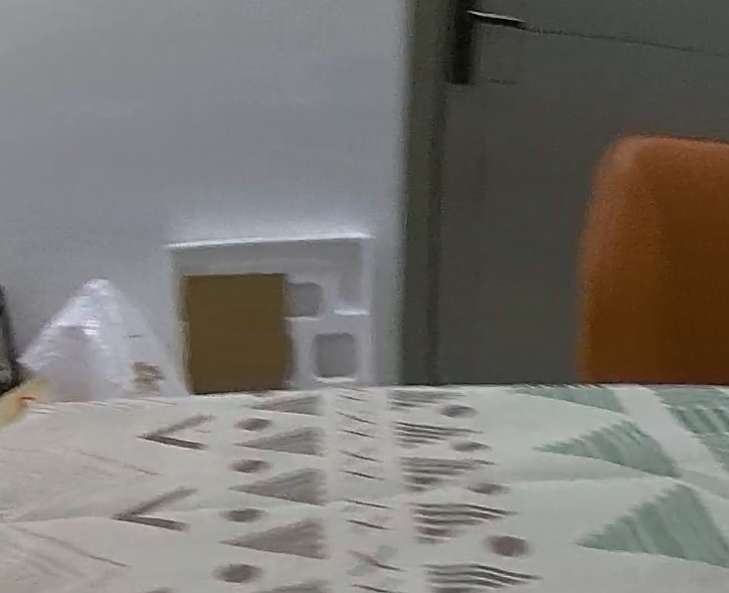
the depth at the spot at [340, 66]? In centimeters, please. Close to 155.0 centimeters.
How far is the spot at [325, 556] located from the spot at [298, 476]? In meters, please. About 0.073 meters, straight-line.
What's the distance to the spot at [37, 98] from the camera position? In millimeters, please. The depth is 1573 millimeters.
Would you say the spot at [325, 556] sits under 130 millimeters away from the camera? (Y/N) N
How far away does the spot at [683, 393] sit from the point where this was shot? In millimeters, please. Roughly 468 millimeters.
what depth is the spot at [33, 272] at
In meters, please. Close to 1.689 meters.
